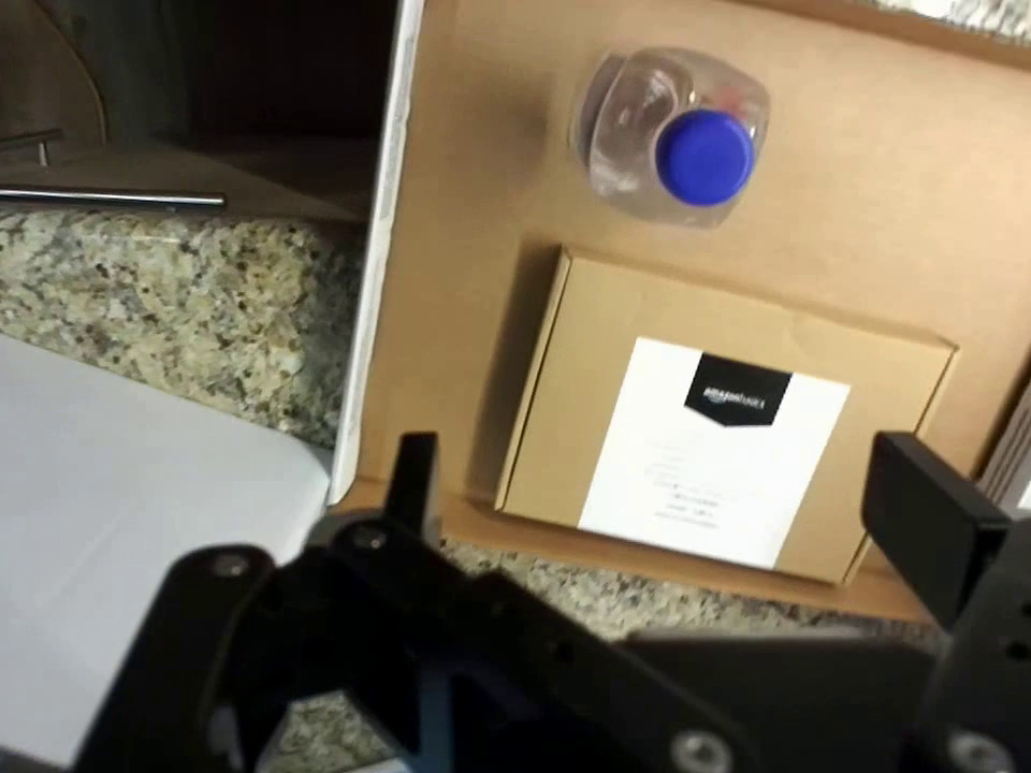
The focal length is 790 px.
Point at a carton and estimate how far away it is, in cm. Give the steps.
Location: (723, 419)
Edges: (694, 554), (756, 294)
Apparent size = √((756 − 694)² + (554 − 294)²) = 267 px
Actual size ≈ 16.6 cm
Distance from the camera = focal length × actual size ÷ apparent size = 790 × 16.6 ÷ 267 = 49.1 cm
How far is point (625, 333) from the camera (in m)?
0.440
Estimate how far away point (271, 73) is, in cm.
120.1
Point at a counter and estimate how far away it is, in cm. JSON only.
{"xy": [173, 311], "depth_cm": 46.6}
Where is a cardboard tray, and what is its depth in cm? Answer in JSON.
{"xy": [871, 193], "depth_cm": 43.5}
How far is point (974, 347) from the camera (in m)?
0.469
